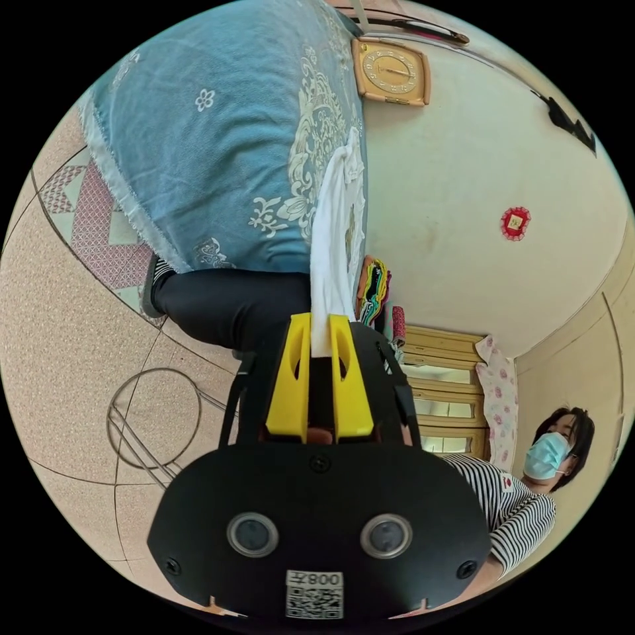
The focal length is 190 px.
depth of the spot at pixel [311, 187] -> 9.3 in.
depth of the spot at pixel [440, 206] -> 41.8 in.
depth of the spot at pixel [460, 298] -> 69.8 in.
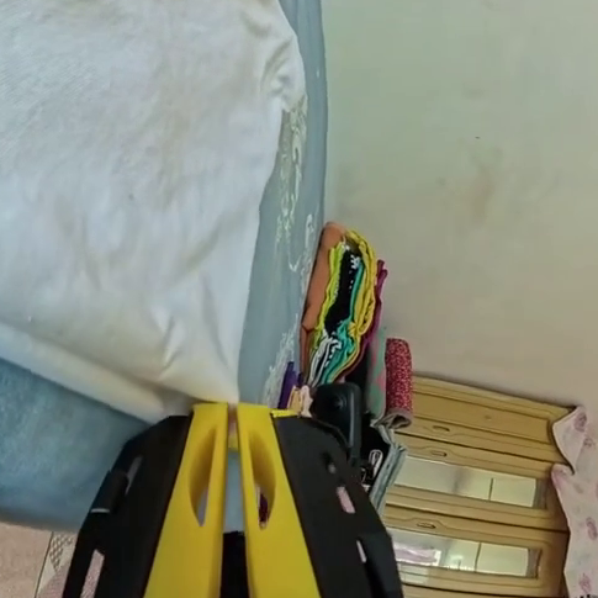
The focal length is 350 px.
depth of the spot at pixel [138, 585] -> 1.8 in.
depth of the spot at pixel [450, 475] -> 74.8 in.
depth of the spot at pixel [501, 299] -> 63.3 in.
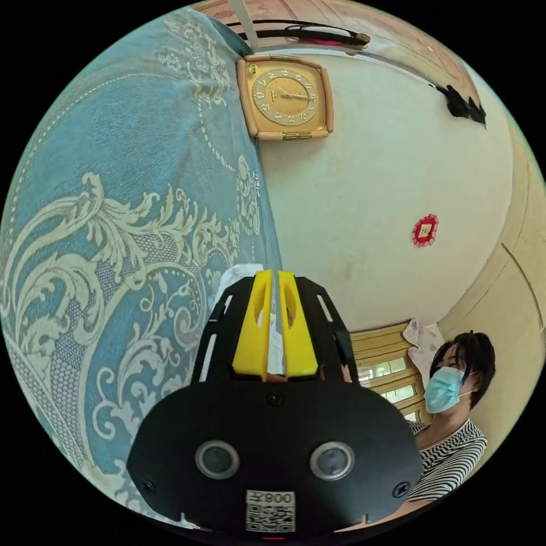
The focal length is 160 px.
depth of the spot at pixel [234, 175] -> 14.3 in.
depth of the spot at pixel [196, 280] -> 8.0 in.
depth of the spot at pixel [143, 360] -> 3.9 in.
